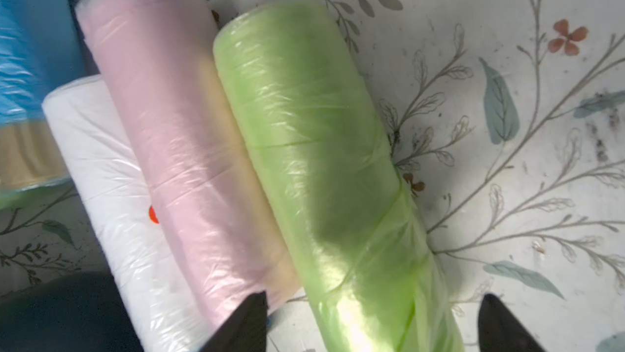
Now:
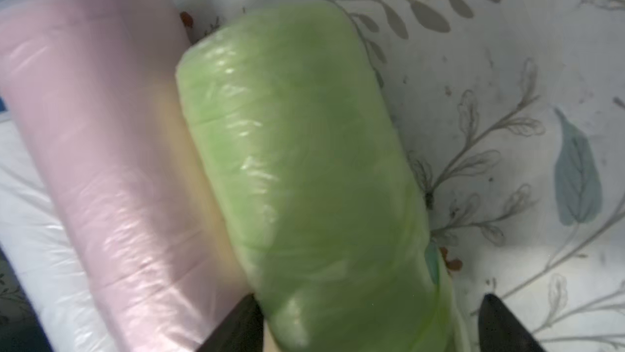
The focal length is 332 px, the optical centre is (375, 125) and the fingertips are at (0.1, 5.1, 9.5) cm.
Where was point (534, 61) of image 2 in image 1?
[461, 25]
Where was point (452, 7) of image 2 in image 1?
out of view
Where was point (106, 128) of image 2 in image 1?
[167, 71]
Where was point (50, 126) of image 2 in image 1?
[128, 71]
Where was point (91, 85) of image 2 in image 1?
[158, 43]
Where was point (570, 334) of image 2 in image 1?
[509, 233]
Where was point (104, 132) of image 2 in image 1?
[165, 74]
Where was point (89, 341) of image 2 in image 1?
[140, 249]
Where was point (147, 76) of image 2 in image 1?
[191, 42]
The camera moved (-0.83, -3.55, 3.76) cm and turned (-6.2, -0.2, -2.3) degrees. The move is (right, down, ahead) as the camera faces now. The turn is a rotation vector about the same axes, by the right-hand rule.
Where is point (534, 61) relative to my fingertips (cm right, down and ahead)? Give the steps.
In image 1: (461, 25)
Lens distortion: small, but non-square pixels can throw off triangulation
Depth ≈ 9.9 cm
Right of the camera = (x - centre x) * depth / focal length = (534 - 375) * 9.9 / 332 = 4.7 cm
Down from the camera = (y - centre y) * depth / focal length = (61 - 125) * 9.9 / 332 = -1.9 cm
From the fingertips = (right, down, depth) - fingertips = (4.7, -1.9, 9.9) - (0.1, 5.1, 9.5) = (4.6, -7.0, 0.4) cm
Between the fingers? no
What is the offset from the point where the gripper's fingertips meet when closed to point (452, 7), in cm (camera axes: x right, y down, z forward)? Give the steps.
In image 1: out of view, so can't triangulate
Depth ≈ 10.1 cm
Right of the camera ≈ 2.4 cm
Down from the camera ≈ -3.3 cm
From the fingertips = (right, down, depth) - fingertips = (2.4, -3.3, 10.1) - (0.1, 5.1, 9.5) = (2.3, -8.4, 0.6) cm
Between the fingers? no
